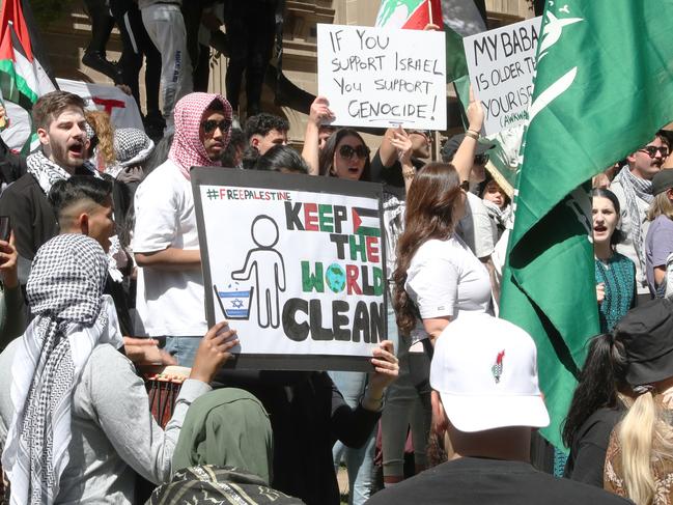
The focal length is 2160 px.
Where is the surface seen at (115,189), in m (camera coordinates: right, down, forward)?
(-1.18, -0.34, 11.52)

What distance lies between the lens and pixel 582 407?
725cm

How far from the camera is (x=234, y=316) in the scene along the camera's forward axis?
7.39 meters

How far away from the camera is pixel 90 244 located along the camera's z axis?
727 cm

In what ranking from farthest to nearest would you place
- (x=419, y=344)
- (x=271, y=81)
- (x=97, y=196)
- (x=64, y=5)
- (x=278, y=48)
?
(x=64, y=5) > (x=271, y=81) > (x=278, y=48) > (x=419, y=344) > (x=97, y=196)

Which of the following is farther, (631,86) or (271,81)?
(271,81)

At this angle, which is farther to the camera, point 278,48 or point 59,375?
point 278,48

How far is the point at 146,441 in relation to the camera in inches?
269

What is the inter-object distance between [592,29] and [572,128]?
45 cm

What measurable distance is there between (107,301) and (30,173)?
3.19 m

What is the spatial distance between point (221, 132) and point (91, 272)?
9.55ft

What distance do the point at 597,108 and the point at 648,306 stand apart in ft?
5.79

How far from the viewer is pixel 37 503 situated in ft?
22.6

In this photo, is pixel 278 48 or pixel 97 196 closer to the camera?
pixel 97 196

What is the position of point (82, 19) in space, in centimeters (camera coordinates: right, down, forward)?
(-283, -260, 2397)

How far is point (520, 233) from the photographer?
877cm

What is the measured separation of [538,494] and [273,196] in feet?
10.9

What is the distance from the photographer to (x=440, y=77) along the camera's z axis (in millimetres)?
12313

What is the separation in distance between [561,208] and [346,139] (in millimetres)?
2843

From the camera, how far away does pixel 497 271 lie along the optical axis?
38.6 feet

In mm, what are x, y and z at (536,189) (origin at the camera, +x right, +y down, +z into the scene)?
(812, -257, 8742)

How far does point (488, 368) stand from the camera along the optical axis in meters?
4.65

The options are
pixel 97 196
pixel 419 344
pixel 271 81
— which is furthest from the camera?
pixel 271 81
